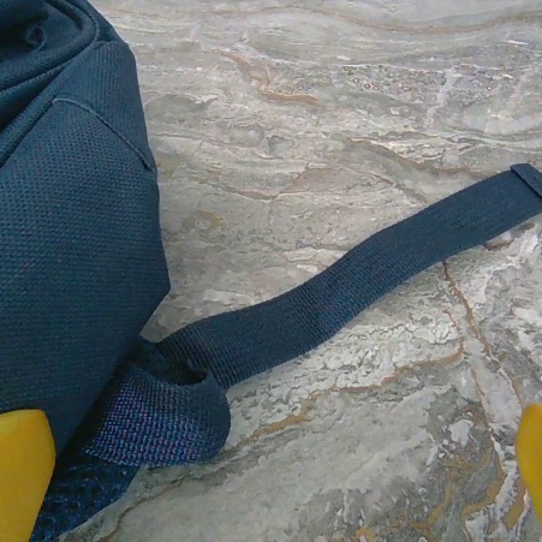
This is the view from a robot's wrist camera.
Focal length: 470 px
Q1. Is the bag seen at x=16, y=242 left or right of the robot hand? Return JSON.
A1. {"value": "left"}

